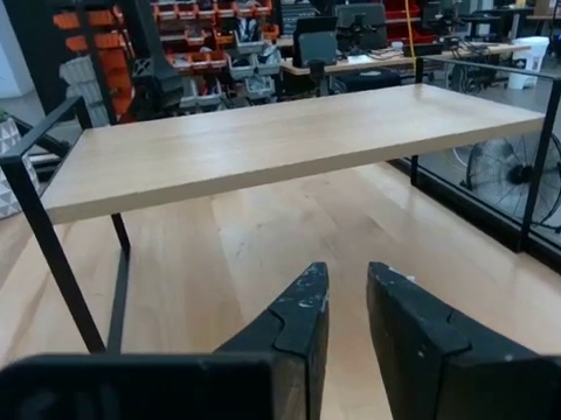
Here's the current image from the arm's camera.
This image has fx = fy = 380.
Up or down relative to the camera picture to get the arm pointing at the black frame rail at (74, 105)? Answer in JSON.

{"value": "up"}

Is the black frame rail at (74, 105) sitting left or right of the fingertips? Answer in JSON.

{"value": "left"}

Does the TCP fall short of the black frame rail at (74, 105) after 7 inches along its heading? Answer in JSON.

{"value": true}

